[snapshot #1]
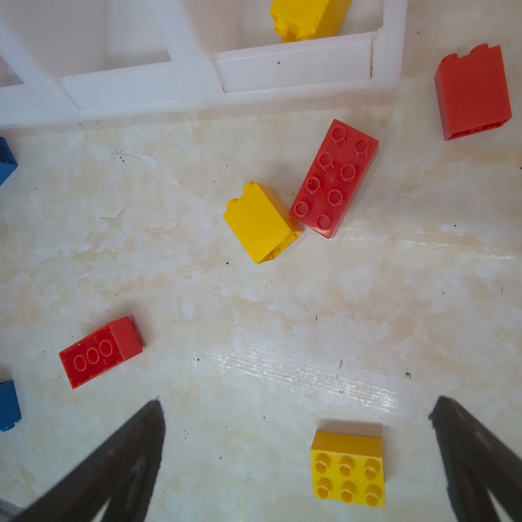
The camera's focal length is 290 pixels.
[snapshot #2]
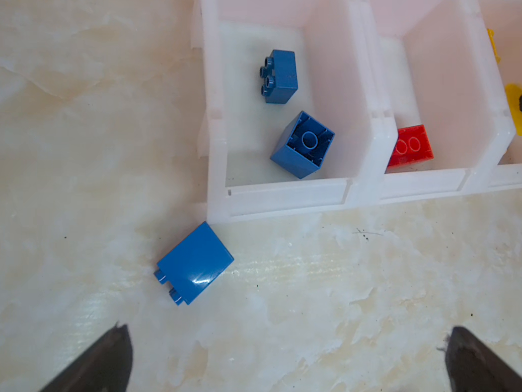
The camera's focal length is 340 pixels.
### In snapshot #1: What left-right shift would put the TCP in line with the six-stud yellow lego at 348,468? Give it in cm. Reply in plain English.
It's 3.5 centimeters to the right.

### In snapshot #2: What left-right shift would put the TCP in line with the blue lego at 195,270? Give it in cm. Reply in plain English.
Probably 5.8 centimeters to the left.

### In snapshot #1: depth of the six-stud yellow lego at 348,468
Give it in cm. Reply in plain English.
It's about 19.2 centimeters away.

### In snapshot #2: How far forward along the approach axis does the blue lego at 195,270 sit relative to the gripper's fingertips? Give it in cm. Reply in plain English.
Around 10.2 centimeters forward.

